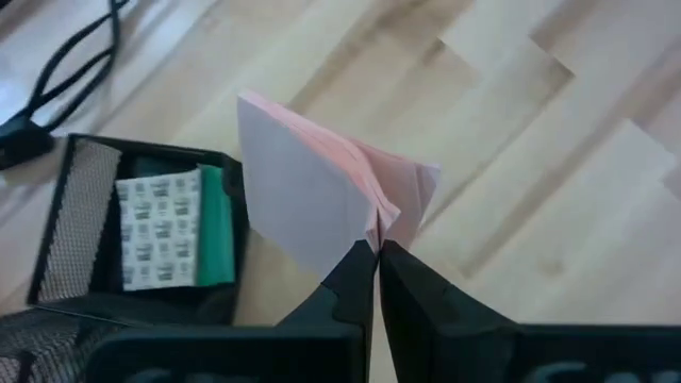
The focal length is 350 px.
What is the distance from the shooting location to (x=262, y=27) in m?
0.258

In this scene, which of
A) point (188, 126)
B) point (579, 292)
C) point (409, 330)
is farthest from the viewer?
point (188, 126)

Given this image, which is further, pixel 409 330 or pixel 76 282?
pixel 76 282

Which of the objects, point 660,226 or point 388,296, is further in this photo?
point 660,226

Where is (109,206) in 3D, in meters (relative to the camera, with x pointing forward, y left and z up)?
(0.238, 0.163, -0.008)

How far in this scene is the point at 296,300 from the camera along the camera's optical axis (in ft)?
0.764

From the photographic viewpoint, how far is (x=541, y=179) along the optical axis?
230 millimetres

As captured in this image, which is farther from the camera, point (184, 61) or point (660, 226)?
point (184, 61)

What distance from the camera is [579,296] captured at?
0.719 feet

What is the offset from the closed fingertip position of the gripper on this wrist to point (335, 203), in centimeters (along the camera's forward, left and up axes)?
(1.6, 1.3, 1.6)

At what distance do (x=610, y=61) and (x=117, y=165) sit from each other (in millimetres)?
350

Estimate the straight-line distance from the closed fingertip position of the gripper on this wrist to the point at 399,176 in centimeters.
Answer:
3.3

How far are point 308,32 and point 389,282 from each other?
0.740 ft

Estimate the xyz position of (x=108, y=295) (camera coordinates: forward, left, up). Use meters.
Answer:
(0.229, 0.159, -0.067)

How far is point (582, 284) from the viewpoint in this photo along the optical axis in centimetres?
22.0

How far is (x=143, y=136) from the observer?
0.255 metres

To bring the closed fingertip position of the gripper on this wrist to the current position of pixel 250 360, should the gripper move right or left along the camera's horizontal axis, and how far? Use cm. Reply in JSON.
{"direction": "left", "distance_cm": 2.0}

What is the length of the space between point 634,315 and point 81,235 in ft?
1.176

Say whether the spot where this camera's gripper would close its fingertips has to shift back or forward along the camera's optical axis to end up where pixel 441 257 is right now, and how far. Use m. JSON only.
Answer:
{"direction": "forward", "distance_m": 0.119}

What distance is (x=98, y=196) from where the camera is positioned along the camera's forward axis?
22.9 centimetres

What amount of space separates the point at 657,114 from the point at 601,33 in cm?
6.7

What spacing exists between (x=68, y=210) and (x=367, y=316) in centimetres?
23.0

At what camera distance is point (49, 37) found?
269 millimetres

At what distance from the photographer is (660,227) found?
0.220 m

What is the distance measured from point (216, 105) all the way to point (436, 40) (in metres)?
0.167

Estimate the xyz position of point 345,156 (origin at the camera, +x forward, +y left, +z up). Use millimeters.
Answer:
(123, -1, 14)

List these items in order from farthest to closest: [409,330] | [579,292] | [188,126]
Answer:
[188,126] → [579,292] → [409,330]
